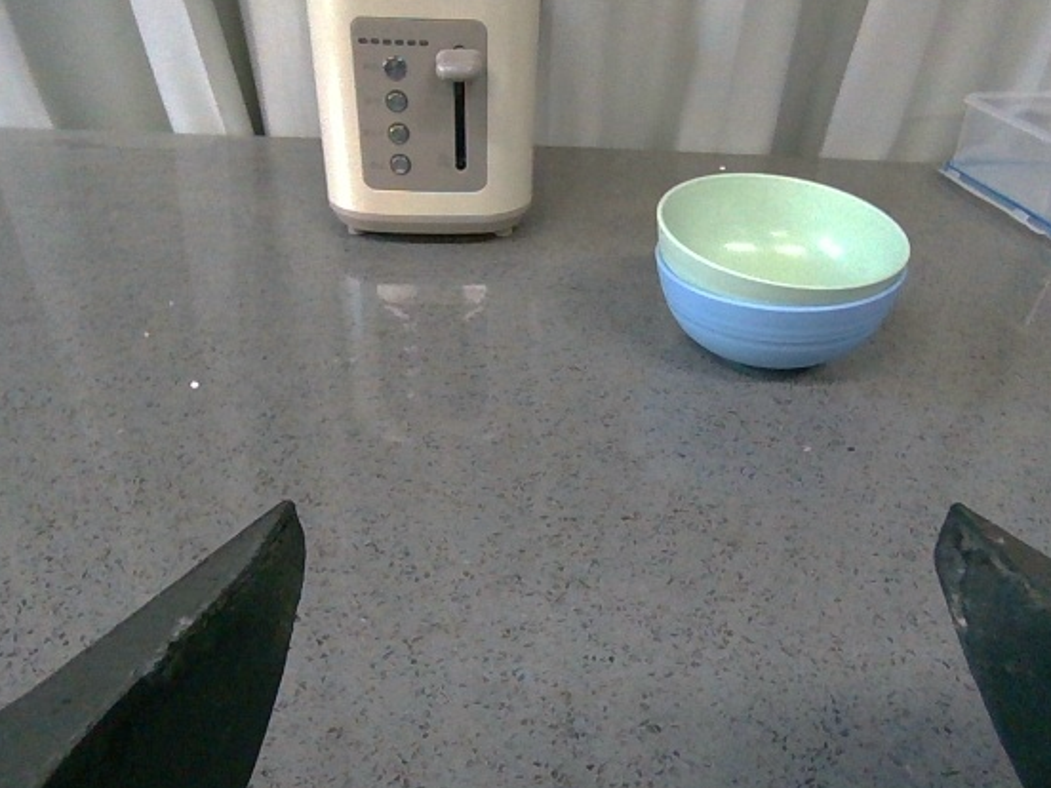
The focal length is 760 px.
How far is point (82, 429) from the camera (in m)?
0.363
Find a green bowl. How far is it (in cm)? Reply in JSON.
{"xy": [781, 233], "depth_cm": 48.8}
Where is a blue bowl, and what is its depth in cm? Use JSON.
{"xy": [772, 332], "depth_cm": 38.9}
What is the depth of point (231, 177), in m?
0.666
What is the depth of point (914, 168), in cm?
77.4
